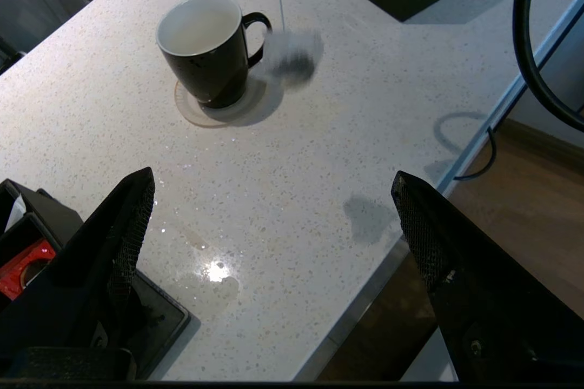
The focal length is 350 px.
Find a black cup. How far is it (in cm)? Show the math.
Location: (204, 48)
Edge pixels: (160, 22), (248, 68)
Apparent size = sqrt((248 - 160)^2 + (68 - 22)^2) = 99 px
Real size ≈ 10.4 cm
Distance = focal length * real size / apparent size = 350 * 10.4 / 99 = 36.8 cm
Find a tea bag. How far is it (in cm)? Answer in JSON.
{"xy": [290, 51], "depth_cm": 44.7}
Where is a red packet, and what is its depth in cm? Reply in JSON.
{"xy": [20, 265], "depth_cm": 30.7}
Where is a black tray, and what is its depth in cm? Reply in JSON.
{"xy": [158, 318], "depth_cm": 32.7}
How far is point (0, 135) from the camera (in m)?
0.480
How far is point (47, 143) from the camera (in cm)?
45.8
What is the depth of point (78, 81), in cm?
49.8
